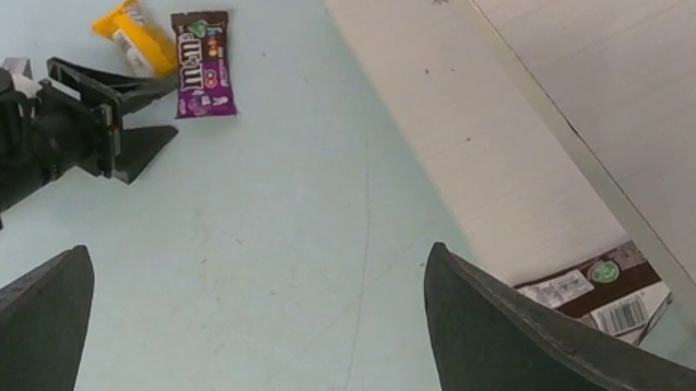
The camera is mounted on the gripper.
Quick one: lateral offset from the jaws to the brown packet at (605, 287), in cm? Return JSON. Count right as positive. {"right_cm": 22.2}
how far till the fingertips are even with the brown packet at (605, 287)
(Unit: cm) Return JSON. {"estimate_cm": 12.9}
